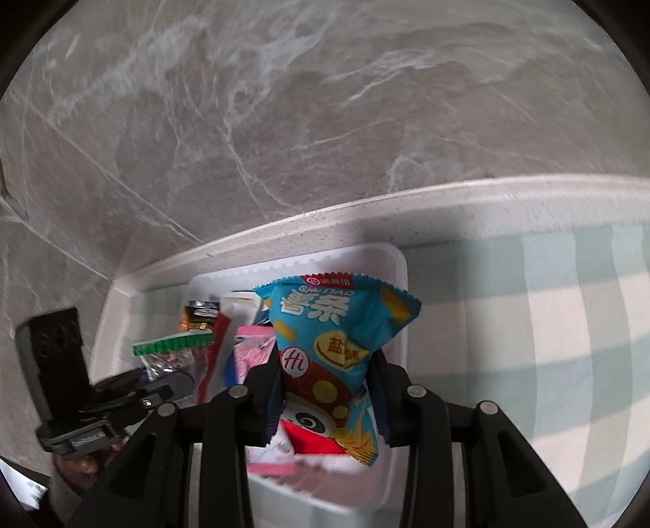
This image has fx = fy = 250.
From the lens, the pink packet seen at (254,351) is about seventeen centimetres away.
Looking through the camera, point (320,155) is about fourteen centimetres away.
In camera coordinates, point (509,258) has a depth of fifteen centimetres.
A straight line from the light blue chip bag seen at (337,337) to point (261,337) would be ten centimetres long.
Relative to the camera, point (172,253) sits at a depth of twenty-nine centimetres.
Depth-wise, of point (512,366) and the light blue chip bag seen at (337,337), the nearer is the light blue chip bag seen at (337,337).
Seen from the camera, point (231,163) lies at a depth of fifteen centimetres.
